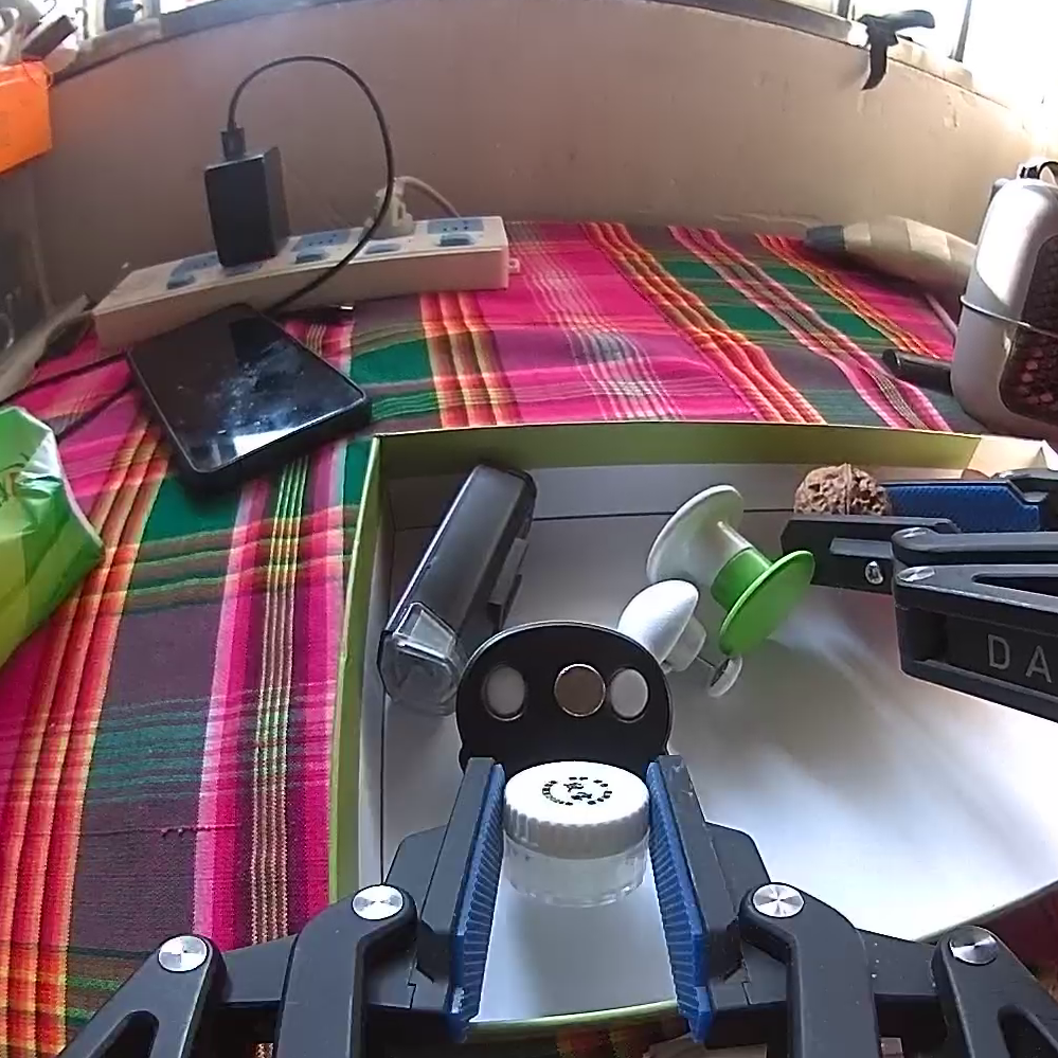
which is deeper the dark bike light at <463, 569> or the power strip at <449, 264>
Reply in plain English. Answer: Farther: the power strip
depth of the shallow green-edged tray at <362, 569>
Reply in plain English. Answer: Approximately 14.5 cm.
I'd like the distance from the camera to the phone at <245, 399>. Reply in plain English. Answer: Approximately 23.1 cm.
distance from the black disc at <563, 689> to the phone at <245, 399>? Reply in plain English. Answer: Around 19.3 cm.
